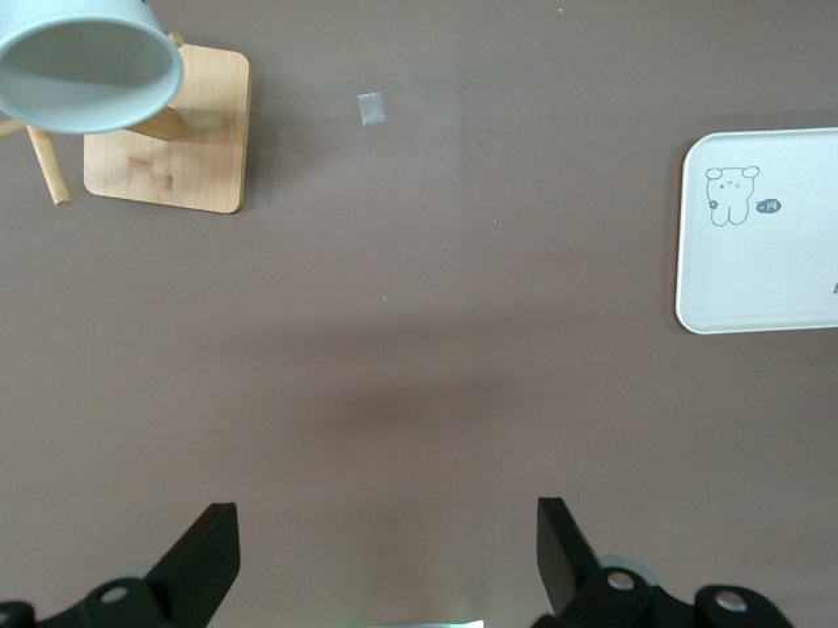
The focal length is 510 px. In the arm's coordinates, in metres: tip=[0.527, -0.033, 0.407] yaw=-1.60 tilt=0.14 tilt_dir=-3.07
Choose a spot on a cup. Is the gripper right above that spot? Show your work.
Cup: pixel (88, 66)
Spot straight below the gripper: (408, 293)
Gap right in the picture ~ -0.189 m
Gap up in the picture ~ 0.184 m
Picture right, in the arm's axes = (cos(yaw), sin(yaw)) = (cos(-1.60), sin(-1.60)) = (-0.029, -1.000)
Picture up, in the arm's axes = (-sin(yaw), cos(yaw)) = (1.000, -0.029)
Move = gap right * picture right + gap up * picture up = -0.189 * (-0.029, -1.000) + 0.184 * (1.000, -0.029) = (0.189, 0.184) m
New position = tip + move = (0.527, -0.033) + (0.189, 0.184) = (0.716, 0.151) m
Distance to move = sqrt(0.189**2 + 0.184**2) = 0.264 m
Lined up (within 0.02 m)? 0.264 >= 0.02, so no
